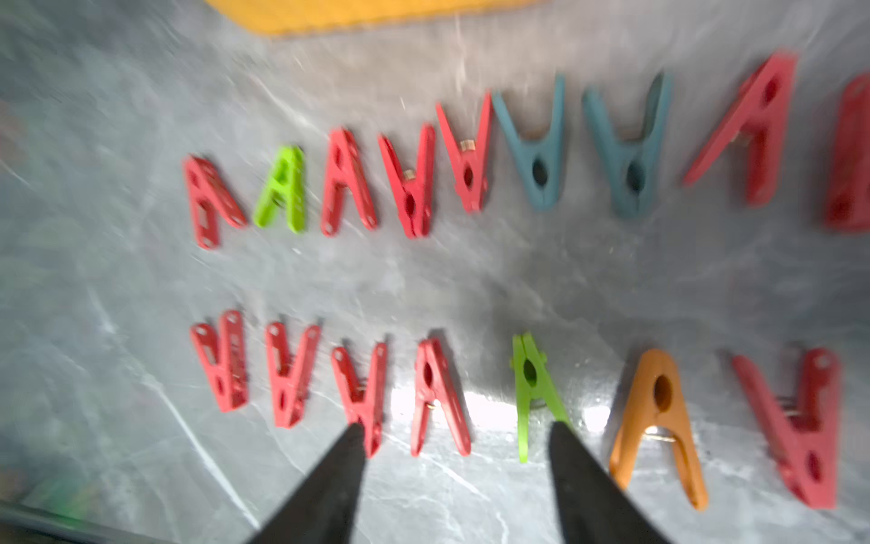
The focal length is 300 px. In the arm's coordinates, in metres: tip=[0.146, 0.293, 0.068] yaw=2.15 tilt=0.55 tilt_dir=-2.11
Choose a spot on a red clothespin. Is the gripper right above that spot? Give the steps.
Red clothespin: at (756, 118)
Going straight down, the gripper lands at: (480, 374)
Gap right in the image ≈ 0.112 m
Gap up in the image ≈ 0.108 m
Image right, in the arm's axes = (cos(yaw), sin(yaw)) = (cos(2.15), sin(2.15)) = (-0.547, 0.837)
Image up, in the arm's axes = (-sin(yaw), cos(yaw)) = (-0.837, -0.547)
Move = gap right × image right + gap up × image up = 0.112 × (-0.547, 0.837) + 0.108 × (-0.837, -0.547) = (-0.152, 0.035) m
Goal = tip + move = (0.146, 0.293) + (-0.152, 0.035) = (-0.006, 0.328) m
Length of the move = √((-0.152)² + 0.035²) = 0.156 m
Lined up (within 0.02 m)? 0.156 ≥ 0.02, so no
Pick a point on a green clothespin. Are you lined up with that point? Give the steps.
Green clothespin: at (536, 386)
Going straight down, the gripper lands at: (480, 374)
Gap right in the image ≈ 0.027 m
Gap up in the image ≈ 0.000 m
Image right, in the arm's axes = (cos(yaw), sin(yaw)) = (cos(2.15), sin(2.15)) = (-0.547, 0.837)
Image up, in the arm's axes = (-sin(yaw), cos(yaw)) = (-0.837, -0.547)
Move = gap right × image right + gap up × image up = 0.027 × (-0.547, 0.837) + 0.000 × (-0.837, -0.547) = (-0.015, 0.023) m
Goal = tip + move = (0.146, 0.293) + (-0.015, 0.023) = (0.131, 0.316) m
Length of the move = √((-0.015)² + 0.023²) = 0.027 m
Lined up (within 0.02 m)? 0.027 ≥ 0.02, so no
